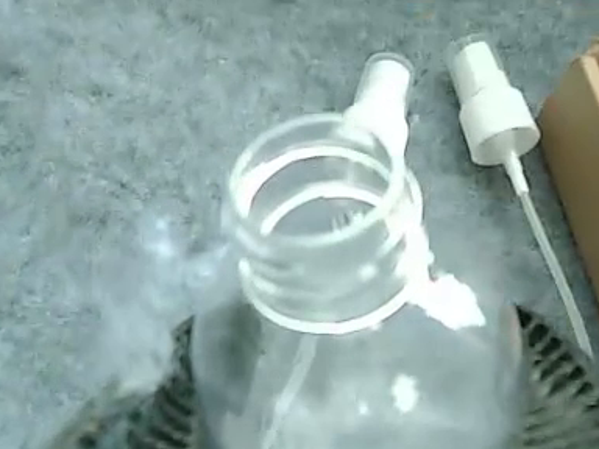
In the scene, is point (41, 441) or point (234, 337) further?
point (41, 441)

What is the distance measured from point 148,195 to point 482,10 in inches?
5.64

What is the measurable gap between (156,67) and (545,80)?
0.14 meters

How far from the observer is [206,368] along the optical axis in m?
0.11

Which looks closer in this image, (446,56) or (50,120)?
(50,120)

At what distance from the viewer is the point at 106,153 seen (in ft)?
0.73

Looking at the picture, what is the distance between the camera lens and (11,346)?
199mm

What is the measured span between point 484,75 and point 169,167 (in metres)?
0.11

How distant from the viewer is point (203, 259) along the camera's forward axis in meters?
0.21

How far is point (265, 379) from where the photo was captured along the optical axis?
0.349 ft

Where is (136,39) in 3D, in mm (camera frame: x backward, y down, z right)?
(-239, -63, -55)

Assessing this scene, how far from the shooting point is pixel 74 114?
226 mm

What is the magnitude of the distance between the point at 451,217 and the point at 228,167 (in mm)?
74

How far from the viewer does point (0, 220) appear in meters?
0.21

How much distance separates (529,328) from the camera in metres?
0.11

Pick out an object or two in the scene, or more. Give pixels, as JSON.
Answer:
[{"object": "bottle", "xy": [326, 228]}]

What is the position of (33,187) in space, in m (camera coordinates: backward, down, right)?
(-0.216, -0.011, -0.079)

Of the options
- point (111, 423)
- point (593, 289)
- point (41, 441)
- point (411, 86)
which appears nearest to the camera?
point (111, 423)
